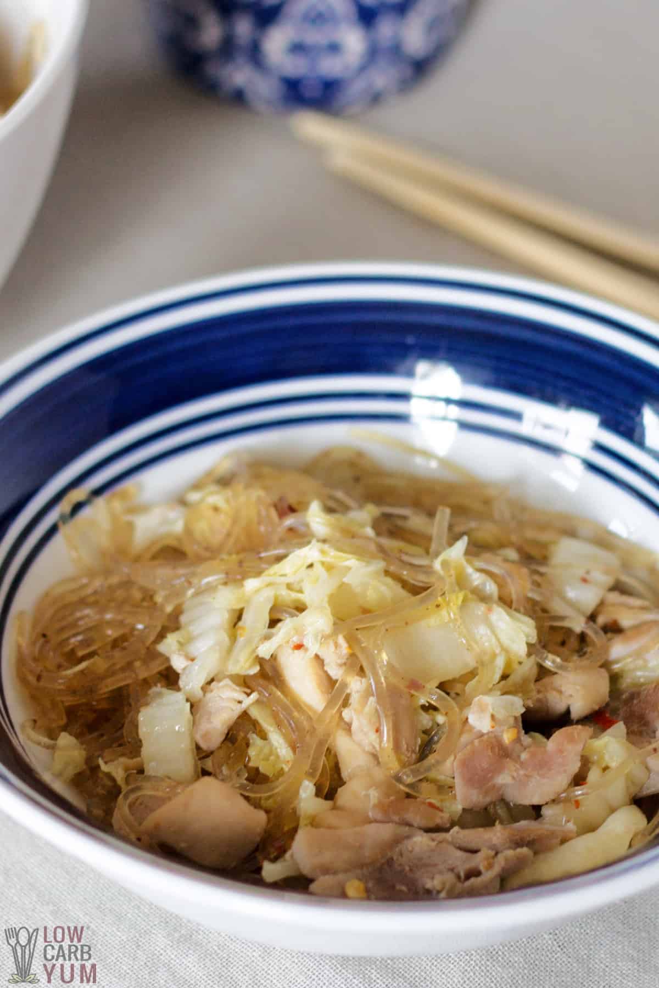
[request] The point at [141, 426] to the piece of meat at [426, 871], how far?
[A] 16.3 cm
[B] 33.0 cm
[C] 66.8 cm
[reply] A
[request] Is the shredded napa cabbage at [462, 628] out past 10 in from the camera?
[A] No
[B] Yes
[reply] B
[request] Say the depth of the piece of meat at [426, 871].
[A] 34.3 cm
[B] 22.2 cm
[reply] A
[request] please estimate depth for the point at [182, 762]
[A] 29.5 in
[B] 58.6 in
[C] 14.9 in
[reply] C
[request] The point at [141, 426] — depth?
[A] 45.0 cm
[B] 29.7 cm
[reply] A
